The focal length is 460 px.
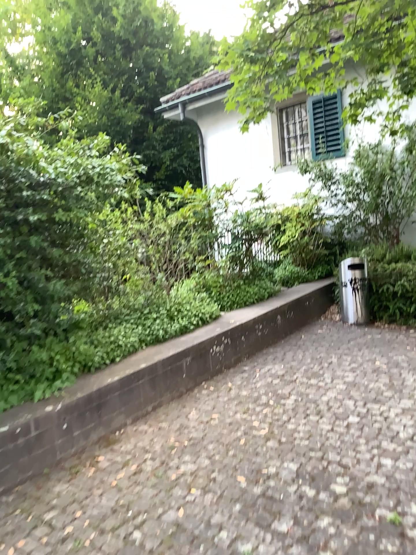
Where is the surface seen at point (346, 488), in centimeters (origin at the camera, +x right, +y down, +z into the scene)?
(75, 115, 250)

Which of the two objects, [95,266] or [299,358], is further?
[299,358]

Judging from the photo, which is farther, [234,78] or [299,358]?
[299,358]

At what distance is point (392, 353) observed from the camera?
4793 mm

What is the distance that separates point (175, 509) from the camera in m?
2.41

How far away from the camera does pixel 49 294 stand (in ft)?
10.7

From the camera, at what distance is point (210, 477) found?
8.89 ft

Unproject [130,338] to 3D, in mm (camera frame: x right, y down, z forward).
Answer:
(-710, 561, 4160)

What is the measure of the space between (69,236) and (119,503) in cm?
184

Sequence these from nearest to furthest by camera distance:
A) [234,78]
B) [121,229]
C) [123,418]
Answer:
[123,418]
[234,78]
[121,229]

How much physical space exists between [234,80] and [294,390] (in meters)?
2.67

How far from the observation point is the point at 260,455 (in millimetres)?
2936

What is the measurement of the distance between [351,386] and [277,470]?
153cm

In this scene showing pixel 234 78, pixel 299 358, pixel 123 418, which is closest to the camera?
pixel 123 418

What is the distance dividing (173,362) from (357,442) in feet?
5.58

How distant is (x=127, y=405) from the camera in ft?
11.7

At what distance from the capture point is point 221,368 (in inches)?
186

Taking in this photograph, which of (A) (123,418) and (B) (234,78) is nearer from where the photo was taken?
(A) (123,418)

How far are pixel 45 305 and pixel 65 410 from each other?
0.73 m

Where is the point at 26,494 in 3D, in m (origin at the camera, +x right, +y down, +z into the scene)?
(-1.05, 1.25, 2.64)

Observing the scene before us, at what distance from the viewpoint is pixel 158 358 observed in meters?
3.97

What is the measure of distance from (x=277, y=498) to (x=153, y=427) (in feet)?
4.13

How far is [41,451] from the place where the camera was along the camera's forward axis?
2889 millimetres
